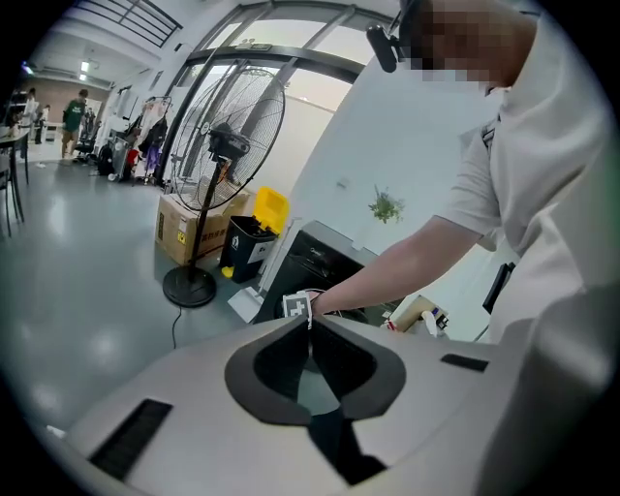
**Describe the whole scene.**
A person in a white short-sleeved shirt stands at the right with an arm stretched down behind the dark gripper jaws. Behind them are a black standing fan, a cardboard box, a dark bin with a yellow lid and a small green plant near a pale wall. To the left, a shiny grey floor runs back to clothes on a rack and a few people in the distance.

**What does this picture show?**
A fisheye view from a gripper camera shows a person in a white shirt reaching out an arm in a large indoor room, with dark gripper jaws in the foreground.

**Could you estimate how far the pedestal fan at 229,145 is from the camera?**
~592 millimeters.

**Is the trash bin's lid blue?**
No, it's yellow.

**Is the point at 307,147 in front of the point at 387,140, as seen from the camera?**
No.

